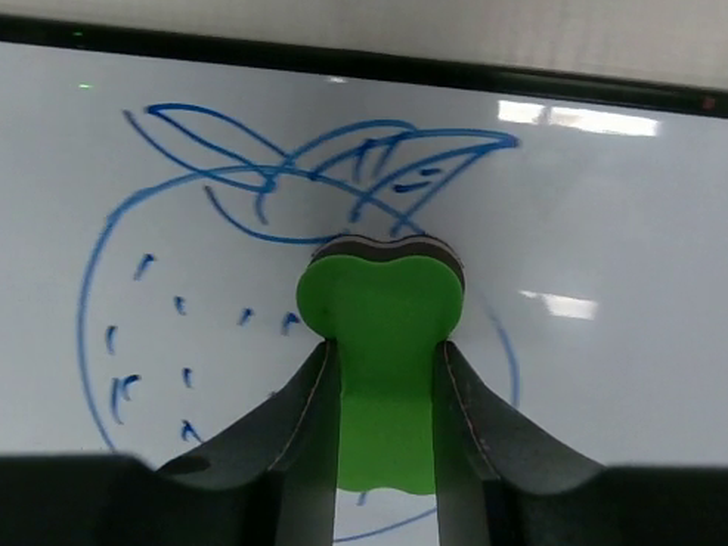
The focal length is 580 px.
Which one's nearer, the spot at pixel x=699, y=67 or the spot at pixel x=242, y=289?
The spot at pixel x=699, y=67
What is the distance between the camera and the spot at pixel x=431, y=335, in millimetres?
143 millimetres
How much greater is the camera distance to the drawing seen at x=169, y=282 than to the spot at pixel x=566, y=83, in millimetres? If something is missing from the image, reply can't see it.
31 millimetres
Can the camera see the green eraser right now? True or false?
True
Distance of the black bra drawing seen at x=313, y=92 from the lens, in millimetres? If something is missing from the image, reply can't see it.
can't see it
